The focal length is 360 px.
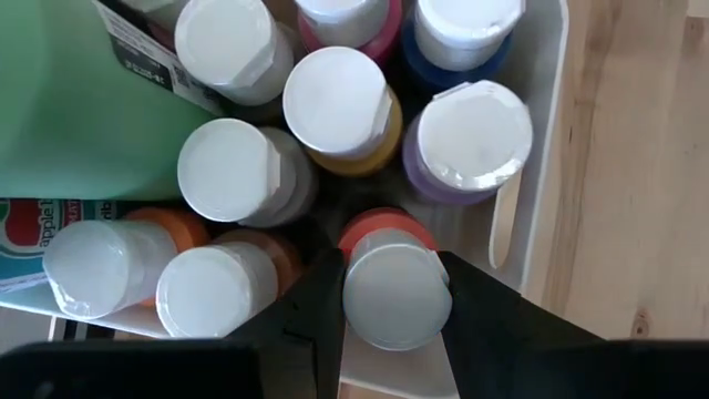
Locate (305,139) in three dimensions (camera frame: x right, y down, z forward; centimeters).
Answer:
(-1.3, -1.6, 8.8)

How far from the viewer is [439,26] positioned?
0.085 m

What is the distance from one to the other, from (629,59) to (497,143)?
149 millimetres

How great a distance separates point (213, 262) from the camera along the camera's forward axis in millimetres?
91

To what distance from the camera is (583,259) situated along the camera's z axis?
0.178 meters

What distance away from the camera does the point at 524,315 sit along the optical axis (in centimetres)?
6.7

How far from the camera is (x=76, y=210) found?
0.104m

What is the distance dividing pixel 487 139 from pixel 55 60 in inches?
3.38

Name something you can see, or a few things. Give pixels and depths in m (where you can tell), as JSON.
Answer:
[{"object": "red bottle", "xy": [371, 231]}, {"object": "flat wooden stick", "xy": [504, 222]}, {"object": "white cap", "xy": [396, 294], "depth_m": 0.086}, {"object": "large green bottle", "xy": [90, 100], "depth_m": 0.068}]

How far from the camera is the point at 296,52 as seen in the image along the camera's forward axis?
10.7 cm

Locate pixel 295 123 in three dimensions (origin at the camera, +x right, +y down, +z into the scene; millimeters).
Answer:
(-15, -20, 89)

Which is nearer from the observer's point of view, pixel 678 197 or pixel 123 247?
pixel 123 247

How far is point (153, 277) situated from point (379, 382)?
0.073 m

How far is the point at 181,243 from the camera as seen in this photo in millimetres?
112

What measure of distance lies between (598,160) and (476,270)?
0.429 ft

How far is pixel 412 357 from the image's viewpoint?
0.120 metres

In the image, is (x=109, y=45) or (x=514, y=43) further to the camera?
(x=514, y=43)

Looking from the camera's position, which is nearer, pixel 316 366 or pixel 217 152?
pixel 316 366
